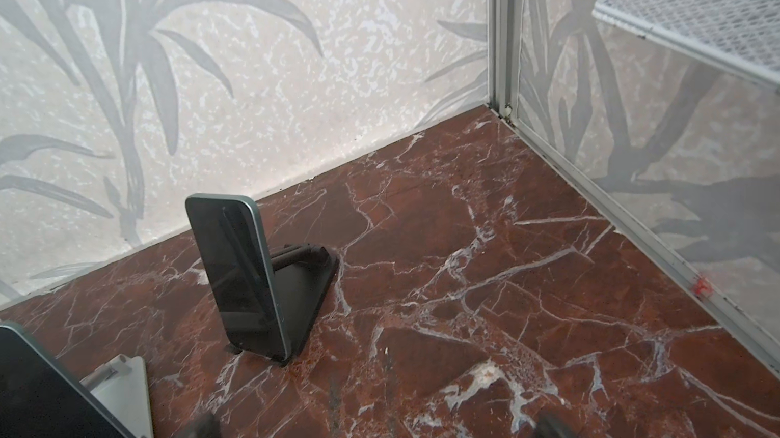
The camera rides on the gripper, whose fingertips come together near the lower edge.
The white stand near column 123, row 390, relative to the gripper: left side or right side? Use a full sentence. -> To reach the white stand near column 123, row 390, the hand has to go left.
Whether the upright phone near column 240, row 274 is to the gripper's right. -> Nope
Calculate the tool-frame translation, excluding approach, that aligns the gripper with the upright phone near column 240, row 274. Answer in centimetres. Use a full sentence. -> The in-plane displacement from the gripper axis to the upright phone near column 240, row 274 amounts to 10.7 centimetres left and 7.1 centimetres down.
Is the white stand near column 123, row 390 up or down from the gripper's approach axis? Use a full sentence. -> In the tool frame, the vertical direction toward the white stand near column 123, row 390 is down.
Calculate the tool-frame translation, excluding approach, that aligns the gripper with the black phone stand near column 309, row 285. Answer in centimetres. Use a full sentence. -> To center the black phone stand near column 309, row 285 on the tool axis, the gripper moves 6.5 centimetres left and 12.8 centimetres down.
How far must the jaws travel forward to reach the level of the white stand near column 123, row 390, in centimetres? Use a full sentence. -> Counting only the direction the gripper points, the white stand near column 123, row 390 is ahead of the jaw tips by 18.7 centimetres.
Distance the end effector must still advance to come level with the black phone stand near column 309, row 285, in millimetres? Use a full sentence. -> Along where the gripper points, the separation between its tips and the black phone stand near column 309, row 285 is 250 millimetres.
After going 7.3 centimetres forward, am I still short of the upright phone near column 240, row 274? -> Yep
